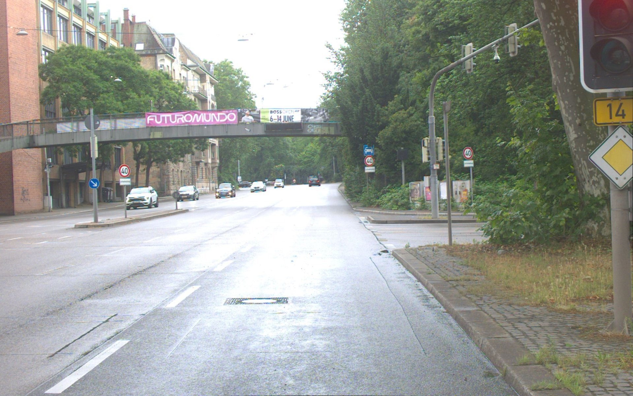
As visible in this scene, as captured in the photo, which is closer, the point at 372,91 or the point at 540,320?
the point at 540,320

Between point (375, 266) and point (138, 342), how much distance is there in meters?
9.96

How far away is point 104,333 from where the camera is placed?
1173 cm

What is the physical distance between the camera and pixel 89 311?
13936 mm

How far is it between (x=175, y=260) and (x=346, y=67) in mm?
50397

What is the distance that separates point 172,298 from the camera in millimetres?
15139

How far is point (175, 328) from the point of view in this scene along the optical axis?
12081mm

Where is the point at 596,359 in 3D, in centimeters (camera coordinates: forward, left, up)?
(881, -220, -128)

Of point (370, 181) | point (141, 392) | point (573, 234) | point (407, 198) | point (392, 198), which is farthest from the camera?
point (370, 181)

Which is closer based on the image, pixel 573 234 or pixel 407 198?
pixel 573 234

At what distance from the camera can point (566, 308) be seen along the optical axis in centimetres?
1196

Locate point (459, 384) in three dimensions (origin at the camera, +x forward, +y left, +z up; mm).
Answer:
(8545, -1098, -1430)

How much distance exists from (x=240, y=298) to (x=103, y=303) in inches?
71.2

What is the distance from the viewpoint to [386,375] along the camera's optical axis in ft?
29.7

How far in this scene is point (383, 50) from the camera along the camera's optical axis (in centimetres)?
7235

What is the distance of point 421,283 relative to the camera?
17.0m

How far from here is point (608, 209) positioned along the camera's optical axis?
21.9 m

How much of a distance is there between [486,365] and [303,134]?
2662 inches

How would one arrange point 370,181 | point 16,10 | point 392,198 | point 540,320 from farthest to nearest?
point 16,10 > point 370,181 > point 392,198 > point 540,320

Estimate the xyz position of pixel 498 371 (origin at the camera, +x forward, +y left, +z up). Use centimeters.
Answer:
(908, -148, -142)

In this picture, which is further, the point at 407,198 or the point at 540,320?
the point at 407,198

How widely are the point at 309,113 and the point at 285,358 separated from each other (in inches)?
2567

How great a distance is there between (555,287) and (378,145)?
4987cm
